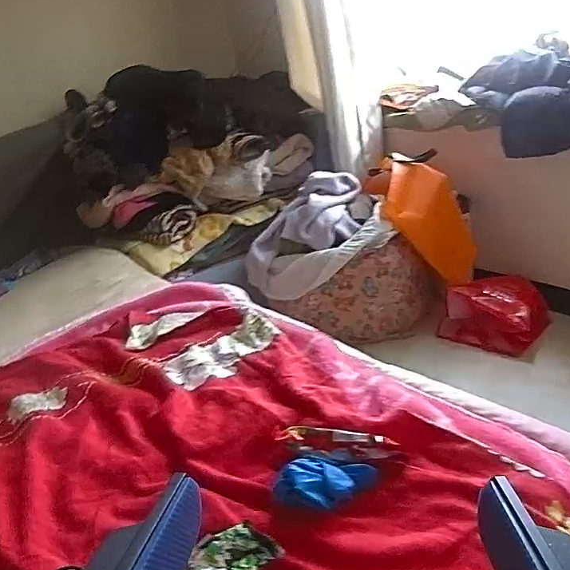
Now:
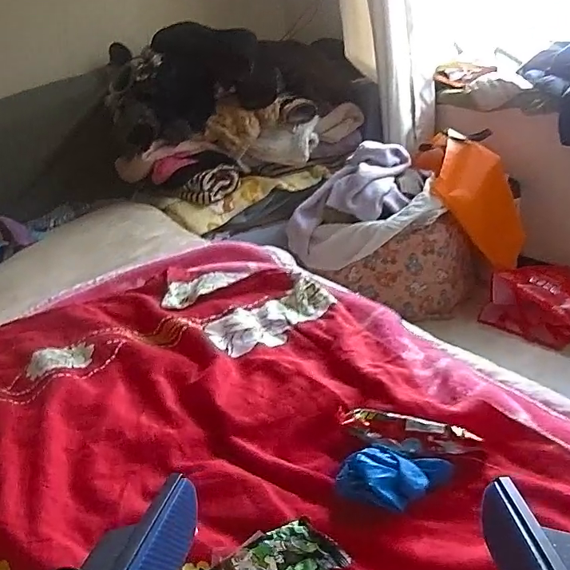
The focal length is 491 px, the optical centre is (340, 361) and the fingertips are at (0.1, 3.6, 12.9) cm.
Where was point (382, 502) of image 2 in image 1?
[310, 503]
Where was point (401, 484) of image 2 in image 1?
[327, 487]
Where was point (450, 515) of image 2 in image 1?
[375, 511]
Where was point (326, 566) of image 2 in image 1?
[264, 558]
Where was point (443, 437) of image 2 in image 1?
[367, 445]
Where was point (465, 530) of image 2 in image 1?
[389, 523]
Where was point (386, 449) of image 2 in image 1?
[316, 458]
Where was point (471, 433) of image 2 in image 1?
[391, 439]
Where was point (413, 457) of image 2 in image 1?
[341, 464]
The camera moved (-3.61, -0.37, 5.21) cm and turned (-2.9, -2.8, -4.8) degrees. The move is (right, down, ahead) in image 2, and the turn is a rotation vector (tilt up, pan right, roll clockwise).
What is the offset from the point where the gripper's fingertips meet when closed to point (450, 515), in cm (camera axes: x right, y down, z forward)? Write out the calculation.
Same point in image 1: (375, 511)
Lens distortion: too large to triangulate
Estimated depth ≈ 29.7 cm
Right of the camera ≈ 7.1 cm
Down from the camera ≈ 9.8 cm
From the fingertips = (right, down, depth) - fingertips = (7.1, 9.8, 29.7) - (0.1, 3.6, 12.9) = (7.0, 6.2, 16.8) cm
Between the fingers? no
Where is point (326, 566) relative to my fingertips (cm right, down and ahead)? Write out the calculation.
Same point in image 1: (264, 558)
Lens distortion: too large to triangulate
Estimated depth ≈ 24.6 cm
Right of the camera ≈ -0.8 cm
Down from the camera ≈ 11.0 cm
From the fingertips = (right, down, depth) - fingertips = (-0.8, 11.0, 24.6) - (0.1, 3.6, 12.9) = (-0.9, 7.4, 11.7) cm
Between the fingers? no
